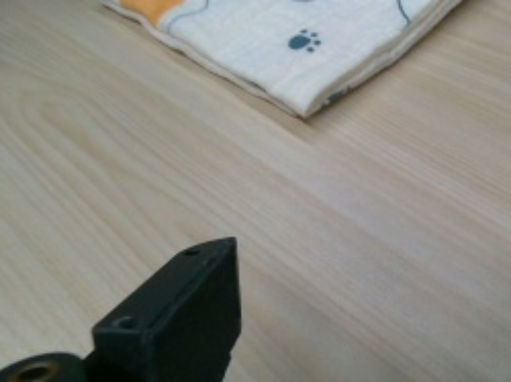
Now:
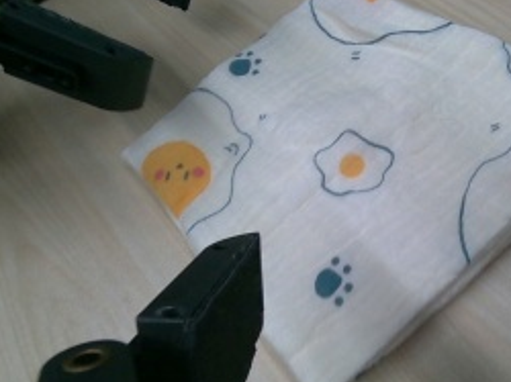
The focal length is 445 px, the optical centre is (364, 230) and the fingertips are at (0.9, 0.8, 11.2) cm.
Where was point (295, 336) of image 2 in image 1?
[278, 69]
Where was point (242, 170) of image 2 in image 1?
out of view
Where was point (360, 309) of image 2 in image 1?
[330, 52]
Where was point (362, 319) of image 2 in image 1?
[333, 56]
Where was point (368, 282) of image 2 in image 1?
[333, 38]
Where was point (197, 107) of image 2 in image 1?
out of view
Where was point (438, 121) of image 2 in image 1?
out of view
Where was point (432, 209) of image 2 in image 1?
[375, 1]
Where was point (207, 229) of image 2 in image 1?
[187, 22]
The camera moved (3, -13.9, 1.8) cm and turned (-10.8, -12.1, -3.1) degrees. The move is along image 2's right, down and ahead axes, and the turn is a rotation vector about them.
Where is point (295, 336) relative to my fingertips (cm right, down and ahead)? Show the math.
In image 1: (278, 69)
Lens distortion: small
Without the rotation = (278, 69) rotated by (10.8, 12.1, 3.1) degrees = (382, -33)
Disparity in y = -33 - 336 = -369 px
Pixels from centre = -33 - 230 = -263 px
Depth = (focal length × move down - pixels from centre × move ahead) / disparity = (445 × (-13.9) - (-263) × 1.8) / (-369) = (-6185.5 - (-473.4)) / (-369) = -5712.1 / (-369) = 15.5 cm
Right of the camera = (x - centre x) × depth / focal length = (295 - 364) × 15.5 / 445 = -2.4 cm
Down from the camera = (y - centre y) × depth / focal length = (336 - 230) × 15.5 / 445 = 3.7 cm
From the fingertips = (right, down, depth) - fingertips = (-2.4, 3.7, 15.5) - (0.9, 0.8, 11.2) = (-3.3, 2.9, 4.3) cm
Between the fingers? no
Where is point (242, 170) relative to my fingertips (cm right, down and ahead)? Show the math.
In image 1: out of view, so can't triangulate
Depth ≈ 18.9 cm
Right of the camera = (x - centre x) × depth / focal length = (242 - 364) × 18.9 / 445 = -5.2 cm
Down from the camera = (y - centre y) × depth / focal length = (170 - 230) × 18.9 / 445 = -2.5 cm
From the fingertips = (right, down, depth) - fingertips = (-5.2, -2.5, 18.9) - (0.9, 0.8, 11.2) = (-6.1, -3.3, 7.7) cm
Between the fingers? no
